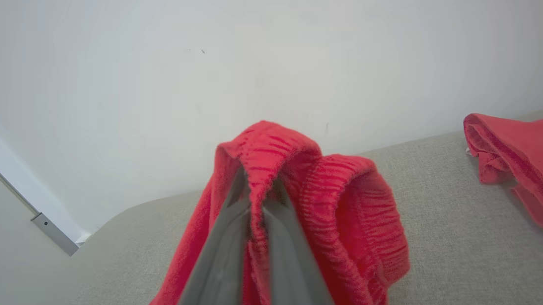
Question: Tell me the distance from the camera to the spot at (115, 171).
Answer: ~0.753 metres.

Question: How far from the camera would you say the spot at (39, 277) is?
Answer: ~0.828 metres.

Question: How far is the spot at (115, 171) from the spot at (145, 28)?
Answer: ~0.453 metres.

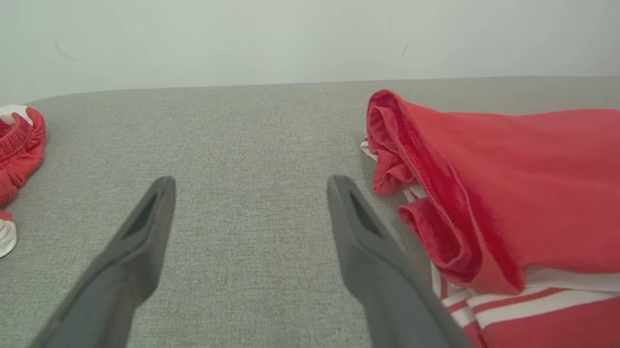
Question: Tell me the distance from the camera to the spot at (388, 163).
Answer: ~0.267 metres.

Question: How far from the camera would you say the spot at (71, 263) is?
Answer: ~0.213 metres.

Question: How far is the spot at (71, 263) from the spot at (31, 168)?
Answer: ~0.127 metres.

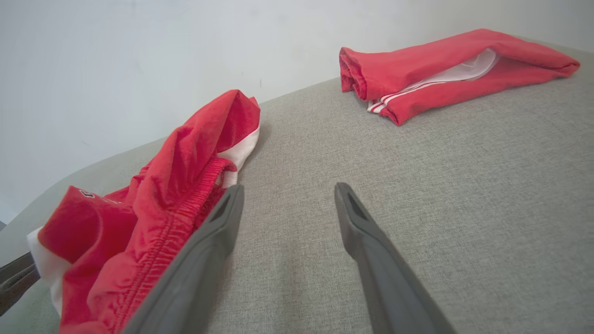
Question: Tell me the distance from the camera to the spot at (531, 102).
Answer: ~0.195 metres.

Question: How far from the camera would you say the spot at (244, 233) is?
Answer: ~0.189 metres.

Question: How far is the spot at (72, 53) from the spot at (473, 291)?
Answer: ~0.839 metres.

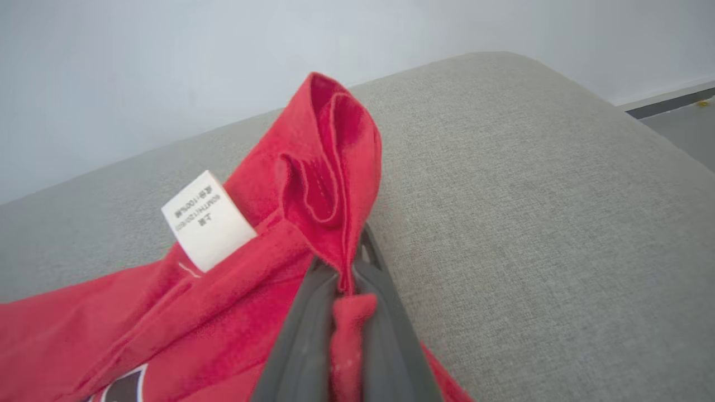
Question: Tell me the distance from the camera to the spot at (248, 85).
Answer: ~0.456 metres.

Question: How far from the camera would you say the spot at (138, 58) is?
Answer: ~0.402 metres.

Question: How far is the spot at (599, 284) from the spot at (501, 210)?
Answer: ~0.062 metres.

